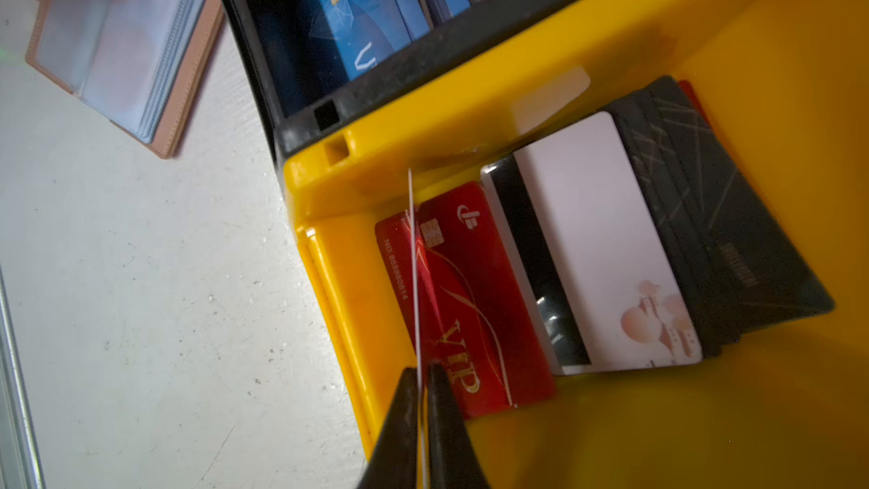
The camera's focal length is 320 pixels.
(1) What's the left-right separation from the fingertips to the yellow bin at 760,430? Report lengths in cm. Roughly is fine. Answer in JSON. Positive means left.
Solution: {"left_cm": -9}
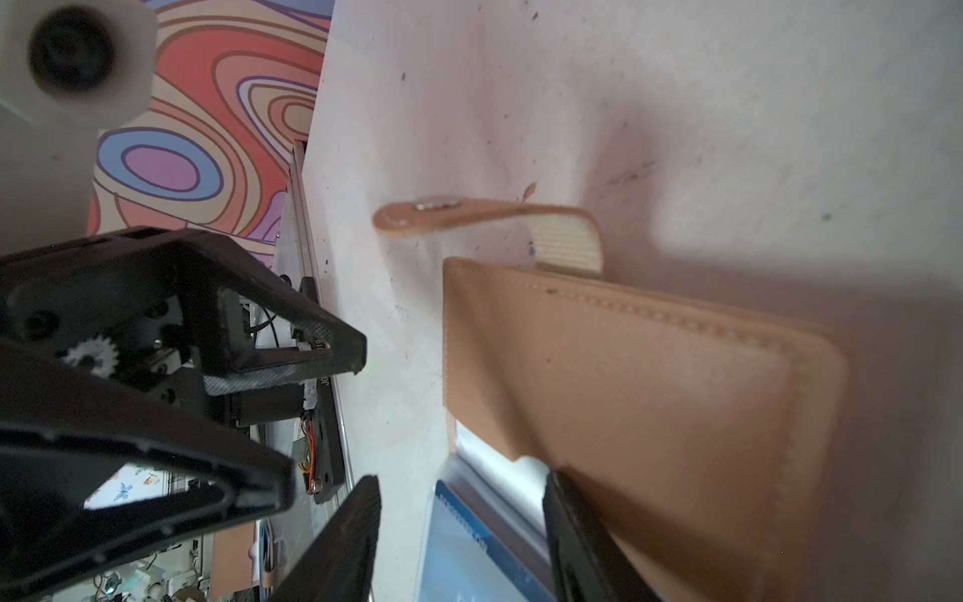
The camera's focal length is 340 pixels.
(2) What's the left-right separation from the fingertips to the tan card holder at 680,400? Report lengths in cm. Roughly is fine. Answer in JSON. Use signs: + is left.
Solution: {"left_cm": -4}
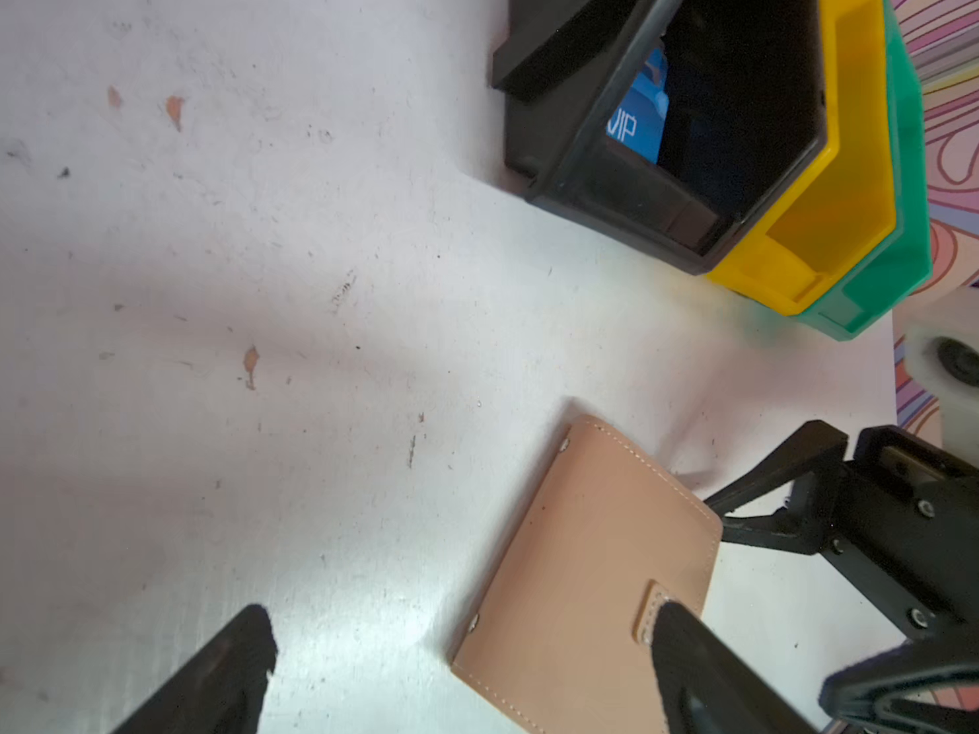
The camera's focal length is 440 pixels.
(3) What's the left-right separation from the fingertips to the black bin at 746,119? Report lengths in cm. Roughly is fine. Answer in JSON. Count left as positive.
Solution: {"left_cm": -13}
